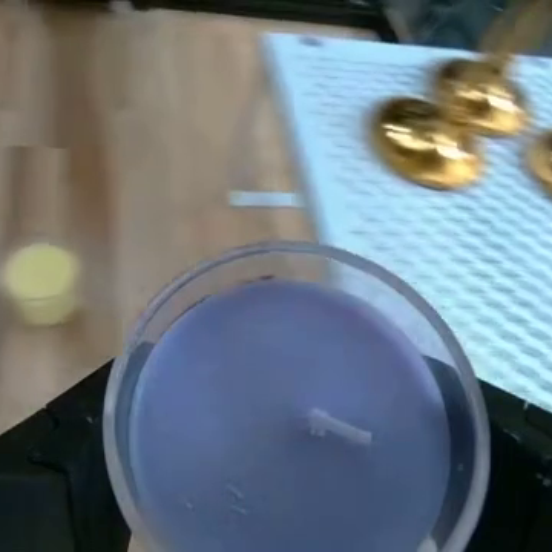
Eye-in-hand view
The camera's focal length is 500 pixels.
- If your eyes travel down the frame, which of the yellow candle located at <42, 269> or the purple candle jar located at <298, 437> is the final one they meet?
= the purple candle jar
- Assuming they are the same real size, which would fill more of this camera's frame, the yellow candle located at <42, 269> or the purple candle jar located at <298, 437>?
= the purple candle jar
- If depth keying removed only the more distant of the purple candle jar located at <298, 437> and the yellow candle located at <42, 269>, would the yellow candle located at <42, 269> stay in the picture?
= no
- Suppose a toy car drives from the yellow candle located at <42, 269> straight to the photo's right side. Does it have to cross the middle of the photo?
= yes
